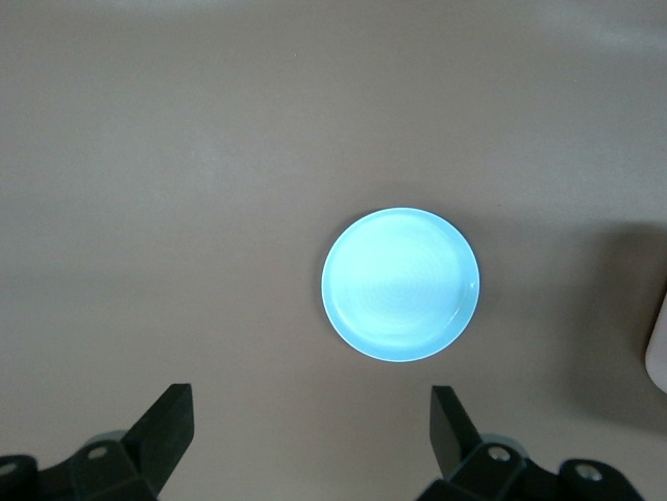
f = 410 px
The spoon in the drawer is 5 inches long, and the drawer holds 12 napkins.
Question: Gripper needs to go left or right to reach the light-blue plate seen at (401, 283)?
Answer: right

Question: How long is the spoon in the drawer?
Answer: 5 inches

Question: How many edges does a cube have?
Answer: Twelve edges

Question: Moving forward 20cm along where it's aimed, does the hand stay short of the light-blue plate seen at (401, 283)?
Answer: yep

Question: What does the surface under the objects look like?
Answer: A plain, smooth greyish surface

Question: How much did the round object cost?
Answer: Can't tell from the photo

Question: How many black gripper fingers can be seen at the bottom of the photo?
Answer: There are two black gripper fingers.

